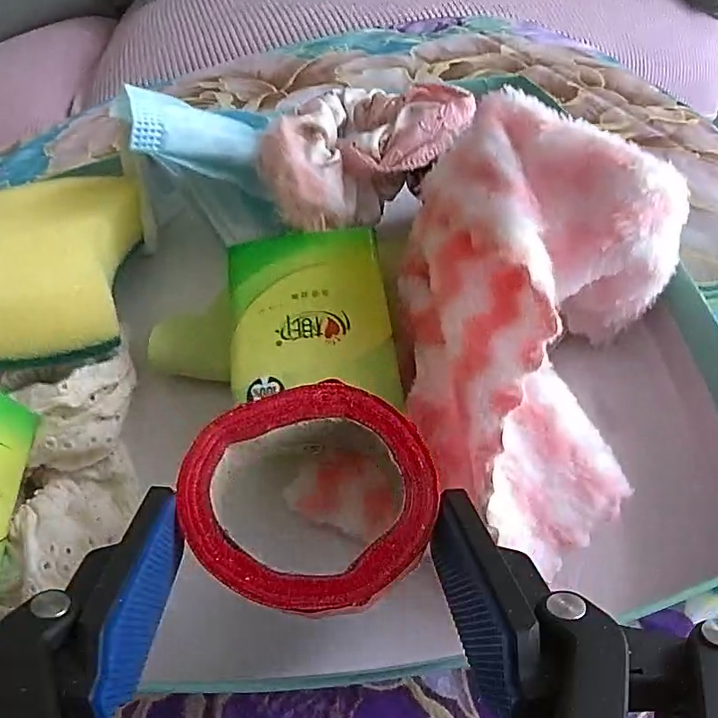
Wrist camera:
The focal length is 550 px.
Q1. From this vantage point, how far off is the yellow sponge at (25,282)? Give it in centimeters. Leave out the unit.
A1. 15.5

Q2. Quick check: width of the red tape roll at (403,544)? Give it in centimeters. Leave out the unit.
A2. 5.6

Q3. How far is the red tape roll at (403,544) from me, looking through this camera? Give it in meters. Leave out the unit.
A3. 0.107

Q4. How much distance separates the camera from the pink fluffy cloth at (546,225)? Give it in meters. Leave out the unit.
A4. 0.122

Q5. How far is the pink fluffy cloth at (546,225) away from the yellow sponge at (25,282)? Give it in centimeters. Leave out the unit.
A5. 14.9

